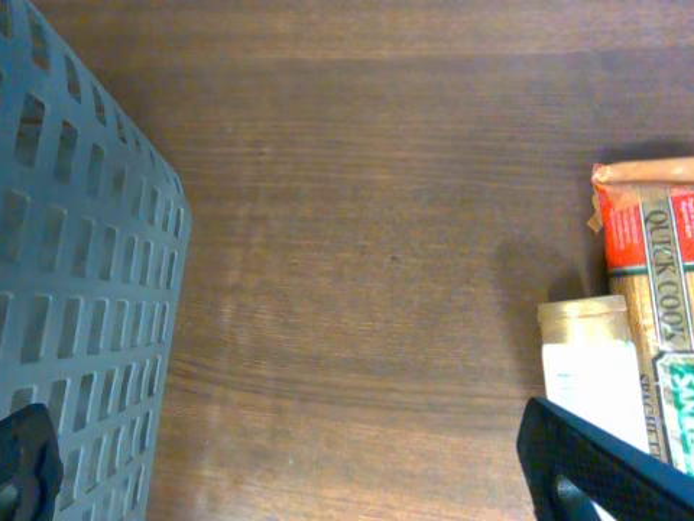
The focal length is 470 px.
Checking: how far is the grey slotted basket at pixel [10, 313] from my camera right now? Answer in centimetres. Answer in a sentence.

The grey slotted basket is at a depth of 17.0 cm.

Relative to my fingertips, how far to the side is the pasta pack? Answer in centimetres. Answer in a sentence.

Centering the tool tip on the pasta pack calls for a sideways translation of 23.8 cm to the right.

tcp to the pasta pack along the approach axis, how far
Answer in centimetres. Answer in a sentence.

Only counting the approach direction, the pasta pack is forward of the fingertip plane by 20.6 cm.

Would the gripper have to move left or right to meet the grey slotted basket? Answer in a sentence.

Relative to the gripper, the grey slotted basket is on the left.

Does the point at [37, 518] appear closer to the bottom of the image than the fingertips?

Yes.

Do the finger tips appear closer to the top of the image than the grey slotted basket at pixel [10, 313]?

No.

